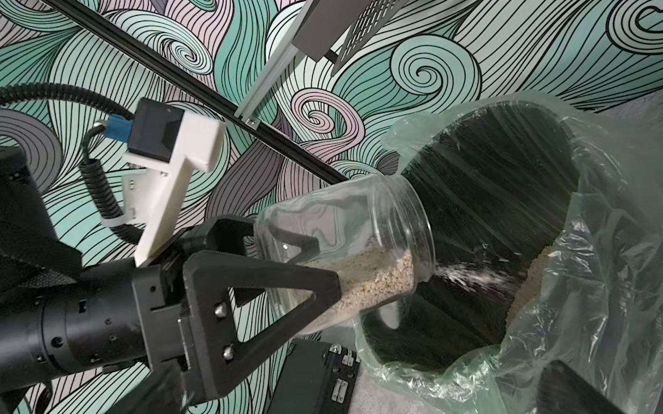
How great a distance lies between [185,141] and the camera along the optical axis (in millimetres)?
215

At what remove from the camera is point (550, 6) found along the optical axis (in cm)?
40.7

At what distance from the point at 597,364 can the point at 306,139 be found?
29.96 inches

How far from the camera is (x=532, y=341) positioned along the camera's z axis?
168mm

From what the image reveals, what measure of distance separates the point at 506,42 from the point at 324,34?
0.896 ft

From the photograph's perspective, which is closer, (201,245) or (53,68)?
(201,245)

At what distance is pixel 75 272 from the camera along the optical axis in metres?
0.217

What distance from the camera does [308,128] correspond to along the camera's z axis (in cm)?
83.5

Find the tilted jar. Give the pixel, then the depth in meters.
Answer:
(345, 221), 0.234 meters

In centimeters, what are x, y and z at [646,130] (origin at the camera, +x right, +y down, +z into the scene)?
(37.4, -8.5, 39.7)

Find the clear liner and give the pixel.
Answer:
(604, 303)

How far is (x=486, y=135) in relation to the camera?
0.295m

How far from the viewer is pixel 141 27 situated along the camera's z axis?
2.369ft

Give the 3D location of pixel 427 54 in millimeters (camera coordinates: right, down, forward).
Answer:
(152, -225, 540)

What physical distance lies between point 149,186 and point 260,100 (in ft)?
1.810

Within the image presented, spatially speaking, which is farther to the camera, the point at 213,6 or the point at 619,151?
the point at 213,6

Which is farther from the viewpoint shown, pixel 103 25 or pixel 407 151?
pixel 103 25

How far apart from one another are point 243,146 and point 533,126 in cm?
72.1

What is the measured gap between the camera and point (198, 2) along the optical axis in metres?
0.611

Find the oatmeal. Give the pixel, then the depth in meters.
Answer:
(376, 275), 0.230 meters
